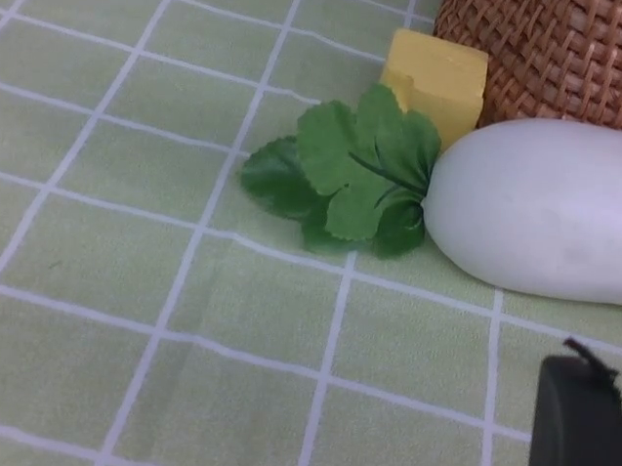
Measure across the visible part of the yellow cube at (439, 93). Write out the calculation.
Actual size: about 3.4 cm
Edges: (382, 76), (483, 107)
Apparent size = sqrt((483 - 382)^2 + (107 - 76)^2) = 106 px
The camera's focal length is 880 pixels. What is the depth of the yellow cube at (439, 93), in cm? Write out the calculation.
Depth = focal length * actual size / apparent size = 880 * 3.4 / 106 = 28.2 cm
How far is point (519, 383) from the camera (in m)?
0.25
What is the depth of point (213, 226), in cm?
26.5
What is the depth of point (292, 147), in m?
0.27
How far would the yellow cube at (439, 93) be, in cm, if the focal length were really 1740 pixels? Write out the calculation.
Depth = focal length * actual size / apparent size = 1740 * 3.4 / 106 = 55.8 cm
